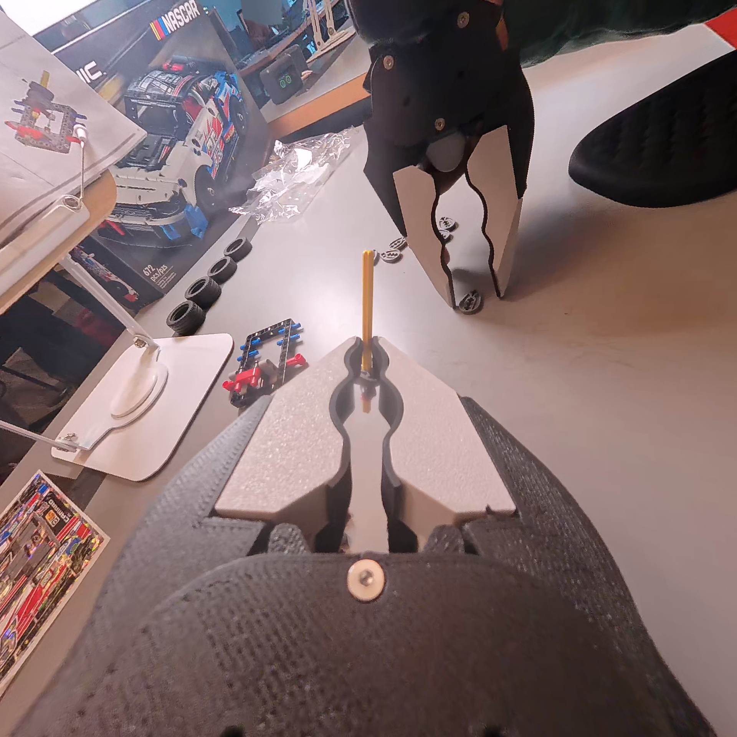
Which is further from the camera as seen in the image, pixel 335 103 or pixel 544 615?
pixel 335 103

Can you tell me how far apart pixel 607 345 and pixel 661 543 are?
0.339ft

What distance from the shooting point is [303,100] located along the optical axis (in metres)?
0.619

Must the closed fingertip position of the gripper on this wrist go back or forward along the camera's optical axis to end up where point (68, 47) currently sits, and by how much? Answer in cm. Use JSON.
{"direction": "forward", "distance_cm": 22.5}

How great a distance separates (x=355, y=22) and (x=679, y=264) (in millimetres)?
222

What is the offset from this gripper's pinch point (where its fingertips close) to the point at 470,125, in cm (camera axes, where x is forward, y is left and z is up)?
(2.7, -6.0, 12.7)

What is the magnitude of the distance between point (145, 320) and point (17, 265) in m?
0.270

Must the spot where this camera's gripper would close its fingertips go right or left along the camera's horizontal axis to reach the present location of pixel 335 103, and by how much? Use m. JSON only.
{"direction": "left", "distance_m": 0.062}

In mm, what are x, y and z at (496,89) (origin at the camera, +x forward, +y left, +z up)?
(167, -69, 151)

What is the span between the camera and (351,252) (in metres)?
0.352

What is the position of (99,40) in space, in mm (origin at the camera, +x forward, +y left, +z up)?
(395, 343, 419)

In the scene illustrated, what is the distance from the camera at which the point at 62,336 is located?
4.829ft

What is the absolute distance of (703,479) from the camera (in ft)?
0.439

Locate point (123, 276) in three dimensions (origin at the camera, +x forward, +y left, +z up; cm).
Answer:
(47.5, 37.6, 14.1)

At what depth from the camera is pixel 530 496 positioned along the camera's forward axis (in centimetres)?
6.7

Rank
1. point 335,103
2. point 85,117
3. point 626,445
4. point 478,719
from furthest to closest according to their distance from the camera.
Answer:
point 335,103 > point 85,117 > point 626,445 > point 478,719

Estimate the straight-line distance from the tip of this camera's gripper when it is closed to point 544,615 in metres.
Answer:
0.121

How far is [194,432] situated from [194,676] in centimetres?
28.4

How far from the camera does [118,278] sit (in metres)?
0.475

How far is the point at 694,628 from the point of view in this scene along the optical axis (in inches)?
4.44

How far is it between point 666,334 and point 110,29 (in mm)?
693

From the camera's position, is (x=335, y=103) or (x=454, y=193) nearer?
(x=454, y=193)

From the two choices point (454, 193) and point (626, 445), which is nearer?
point (626, 445)

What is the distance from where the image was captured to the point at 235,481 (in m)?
0.070

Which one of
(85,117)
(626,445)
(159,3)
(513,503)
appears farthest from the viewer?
(159,3)

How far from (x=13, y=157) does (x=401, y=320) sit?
1.100ft

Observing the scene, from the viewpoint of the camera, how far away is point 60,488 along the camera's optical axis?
0.321 metres
